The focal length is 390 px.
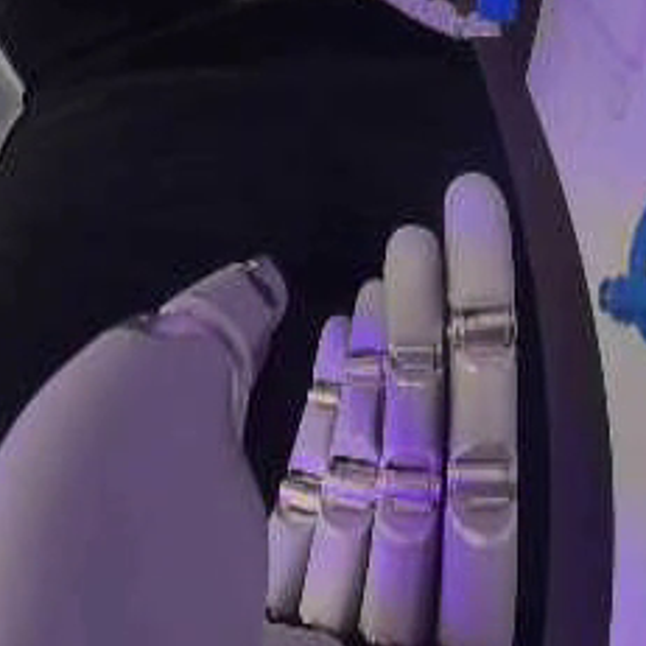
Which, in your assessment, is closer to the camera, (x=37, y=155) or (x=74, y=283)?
(x=74, y=283)

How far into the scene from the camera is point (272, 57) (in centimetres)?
100.0

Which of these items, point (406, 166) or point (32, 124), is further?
point (32, 124)

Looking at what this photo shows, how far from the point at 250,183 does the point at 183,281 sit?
23.3 centimetres

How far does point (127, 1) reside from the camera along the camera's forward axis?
3.548 feet

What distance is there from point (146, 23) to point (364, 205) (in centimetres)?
103.7

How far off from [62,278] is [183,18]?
877mm

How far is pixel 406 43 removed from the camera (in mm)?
975

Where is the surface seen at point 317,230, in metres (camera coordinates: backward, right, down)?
(-0.742, -0.008, -0.143)

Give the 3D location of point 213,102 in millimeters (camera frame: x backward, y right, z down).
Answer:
(-949, -268, -487)

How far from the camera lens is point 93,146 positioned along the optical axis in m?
0.957

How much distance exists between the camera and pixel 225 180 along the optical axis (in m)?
0.826

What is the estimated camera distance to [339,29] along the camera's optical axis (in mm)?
1029

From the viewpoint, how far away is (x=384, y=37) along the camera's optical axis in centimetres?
99.3

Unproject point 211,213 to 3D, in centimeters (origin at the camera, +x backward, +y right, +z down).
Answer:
(-79.0, -23.3, -19.4)

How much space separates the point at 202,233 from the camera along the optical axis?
2.528ft

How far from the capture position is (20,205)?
904 mm

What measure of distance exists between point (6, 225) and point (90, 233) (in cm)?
38.9

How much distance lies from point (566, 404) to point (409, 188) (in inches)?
22.01

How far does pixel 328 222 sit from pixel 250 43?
0.640m
